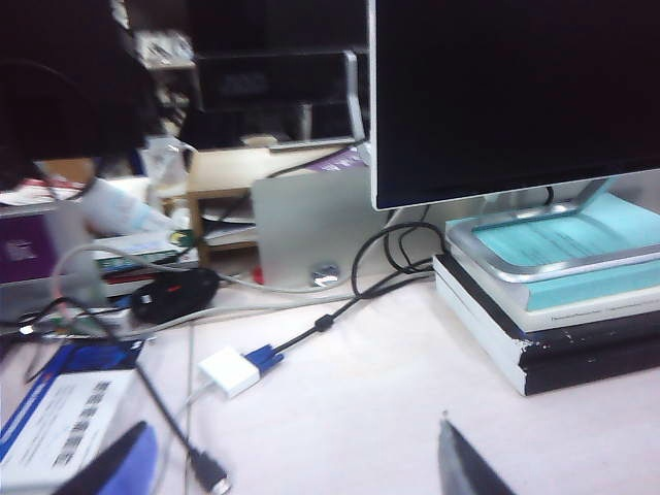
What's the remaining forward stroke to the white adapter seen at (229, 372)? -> roughly 30.0 centimeters
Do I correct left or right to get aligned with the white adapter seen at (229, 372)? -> left
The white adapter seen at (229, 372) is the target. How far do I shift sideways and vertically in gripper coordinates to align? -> left by 10.8 centimeters / down by 27.1 centimeters
